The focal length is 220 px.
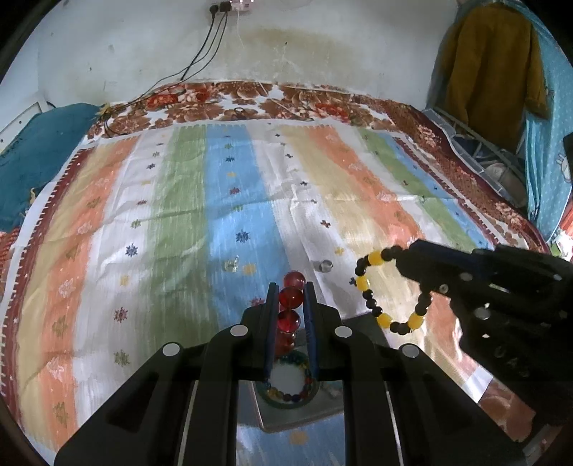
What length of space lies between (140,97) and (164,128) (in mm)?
330

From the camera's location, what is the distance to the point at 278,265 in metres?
0.318

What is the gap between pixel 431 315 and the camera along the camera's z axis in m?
0.293

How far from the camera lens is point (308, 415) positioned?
7.27 inches

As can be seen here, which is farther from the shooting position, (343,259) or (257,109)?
(257,109)

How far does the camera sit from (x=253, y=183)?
0.431 metres

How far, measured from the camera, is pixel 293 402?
195 millimetres

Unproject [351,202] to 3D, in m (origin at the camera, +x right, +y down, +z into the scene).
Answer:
(0.125, -0.070, 0.435)

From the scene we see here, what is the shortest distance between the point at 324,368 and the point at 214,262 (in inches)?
10.60

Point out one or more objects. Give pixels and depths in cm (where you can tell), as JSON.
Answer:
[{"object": "red bracelet", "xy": [291, 298]}, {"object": "grey tray", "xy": [336, 409], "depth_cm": 19.1}]

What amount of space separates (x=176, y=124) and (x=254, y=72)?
17.07 inches

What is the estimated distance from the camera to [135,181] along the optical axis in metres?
0.382

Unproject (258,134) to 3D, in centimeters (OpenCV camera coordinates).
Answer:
(-9.1, -29.5, 58.2)

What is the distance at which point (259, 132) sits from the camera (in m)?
0.589

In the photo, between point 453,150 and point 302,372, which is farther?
point 453,150

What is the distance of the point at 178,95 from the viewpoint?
2.211ft

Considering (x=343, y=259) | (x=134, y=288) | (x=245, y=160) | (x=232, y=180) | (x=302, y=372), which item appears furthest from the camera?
(x=245, y=160)

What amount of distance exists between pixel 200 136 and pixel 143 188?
24.4 cm
